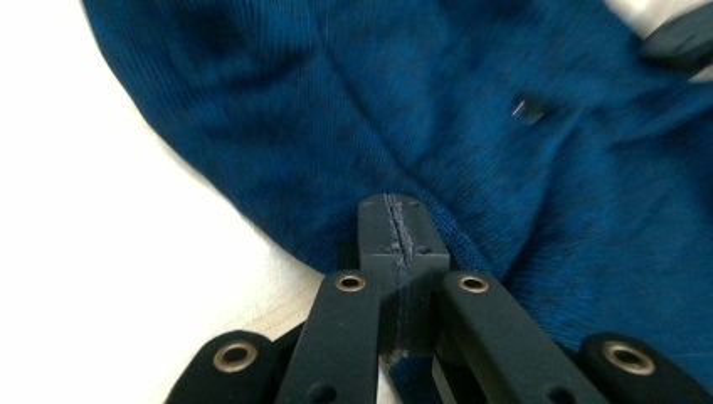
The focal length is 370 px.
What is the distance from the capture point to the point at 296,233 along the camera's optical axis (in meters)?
0.100

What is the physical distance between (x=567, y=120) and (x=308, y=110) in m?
0.105

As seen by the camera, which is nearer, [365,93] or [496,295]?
[496,295]

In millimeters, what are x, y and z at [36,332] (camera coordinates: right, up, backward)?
(-93, -38, -105)

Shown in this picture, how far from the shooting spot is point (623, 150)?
0.147 meters

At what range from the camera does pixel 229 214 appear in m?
0.106

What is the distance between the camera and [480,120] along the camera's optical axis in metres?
0.136

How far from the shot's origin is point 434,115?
13.5cm

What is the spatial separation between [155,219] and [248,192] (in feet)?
0.129

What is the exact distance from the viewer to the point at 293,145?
11.5cm

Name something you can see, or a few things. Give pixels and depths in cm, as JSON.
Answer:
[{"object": "blue knit", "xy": [421, 108], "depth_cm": 13.4}]

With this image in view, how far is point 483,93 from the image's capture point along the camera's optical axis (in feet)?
0.480

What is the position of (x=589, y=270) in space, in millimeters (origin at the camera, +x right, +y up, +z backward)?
(74, -22, -114)

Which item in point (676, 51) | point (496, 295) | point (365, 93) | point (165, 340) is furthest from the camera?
point (676, 51)

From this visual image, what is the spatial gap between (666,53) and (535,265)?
0.120 metres

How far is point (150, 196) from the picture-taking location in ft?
0.401

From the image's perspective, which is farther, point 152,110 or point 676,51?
point 676,51

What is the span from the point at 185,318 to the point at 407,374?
68 mm
